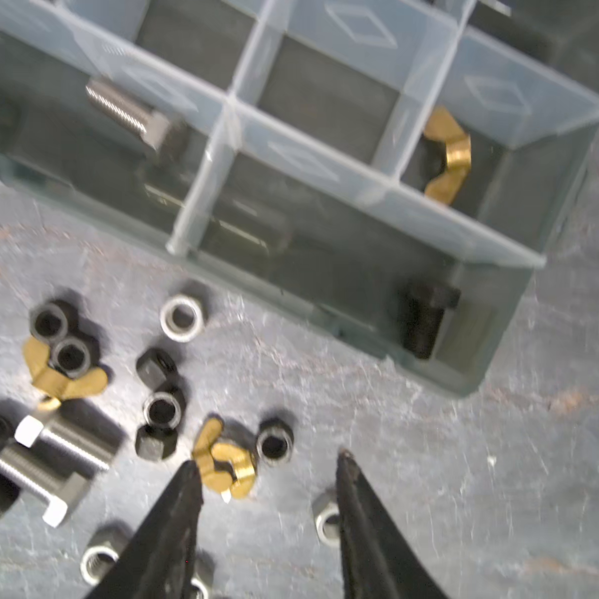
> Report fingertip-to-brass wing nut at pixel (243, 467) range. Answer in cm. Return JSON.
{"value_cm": 10.6}
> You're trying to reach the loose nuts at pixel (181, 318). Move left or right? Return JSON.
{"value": "left"}
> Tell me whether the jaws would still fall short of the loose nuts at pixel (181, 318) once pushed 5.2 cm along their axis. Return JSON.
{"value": true}
